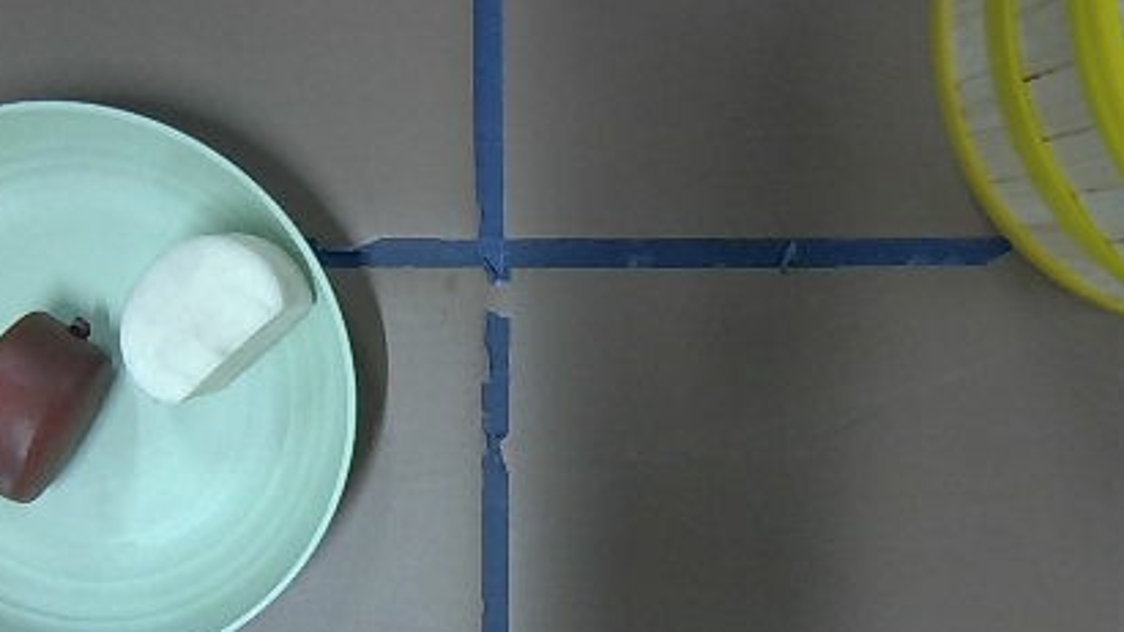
**Which way do you tap the white bun at column 214, row 318, left or right in this view, to close the gap between it and the brown bun at column 28, row 406?**
left

**Is the brown bun at column 28, row 406 closer to the image's right edge than to its left edge?**
no

